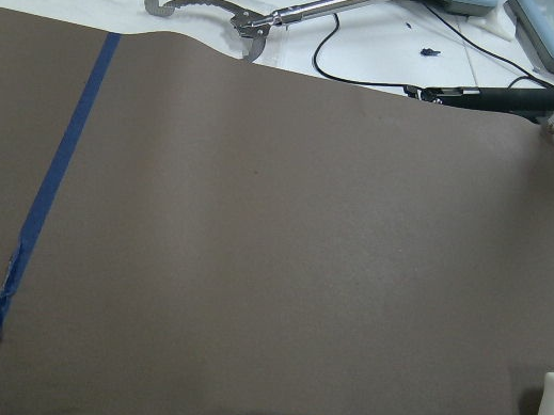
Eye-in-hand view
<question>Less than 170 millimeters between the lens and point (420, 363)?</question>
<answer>No</answer>
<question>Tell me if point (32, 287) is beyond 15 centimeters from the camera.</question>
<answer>Yes</answer>
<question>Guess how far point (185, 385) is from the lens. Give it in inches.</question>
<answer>9.4 inches</answer>
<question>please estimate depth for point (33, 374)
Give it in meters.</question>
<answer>0.225 meters</answer>
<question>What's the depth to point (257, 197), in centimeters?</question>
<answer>32.1 centimeters</answer>
